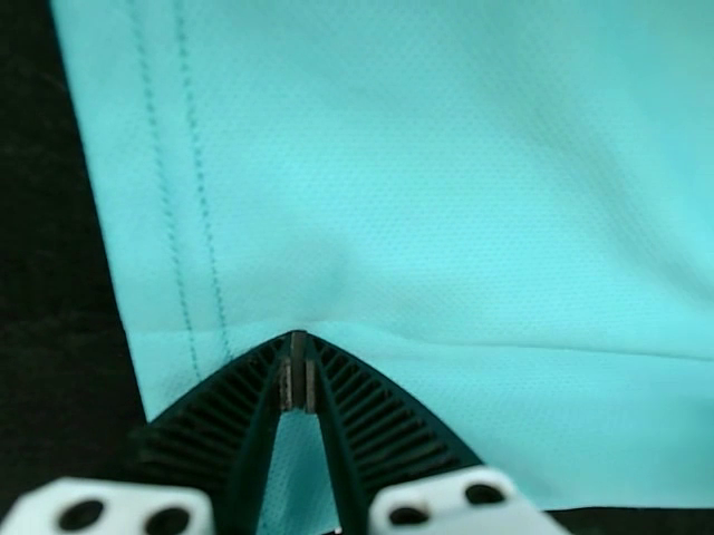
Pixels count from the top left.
Work out how far the turquoise shirt @ <446, 167> is from the camera's viewpoint. Give it in cm. A rough figure will do. 12
How far back from the lens is the point at <441, 112>? Give it in cm. A rough figure will do. 12
The point at <483, 350> further away than the point at <27, 166>? yes
what depth is the point at <667, 147> at
Give it in cm. A rough figure will do. 13
I want to know how far the point at <229, 126> is from the camera. Give it in cm. A rough figure will do. 11
What is the distance between the camera and the point at <229, 21>? Give it in cm. A rough figure will do. 11
From this vantage point, how far off is the point at <196, 344>? Give it in cm. A rough figure will do. 12
